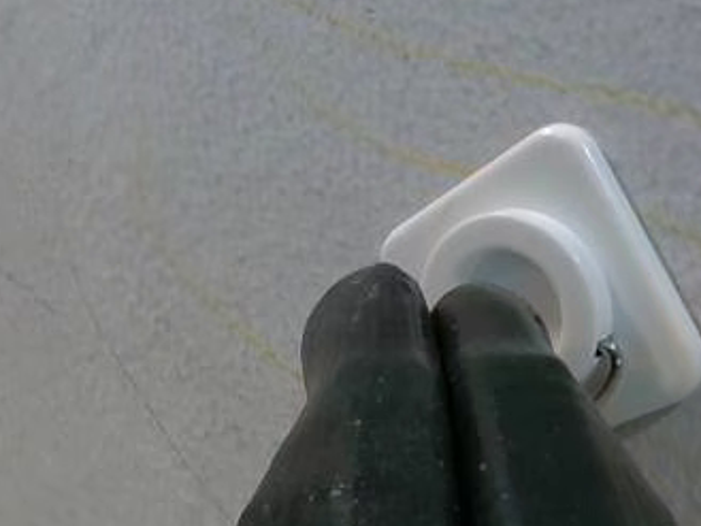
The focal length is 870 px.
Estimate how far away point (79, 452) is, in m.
0.237
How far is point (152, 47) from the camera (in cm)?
18.9
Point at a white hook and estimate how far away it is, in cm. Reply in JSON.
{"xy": [546, 250], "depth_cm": 12.9}
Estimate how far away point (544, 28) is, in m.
0.132
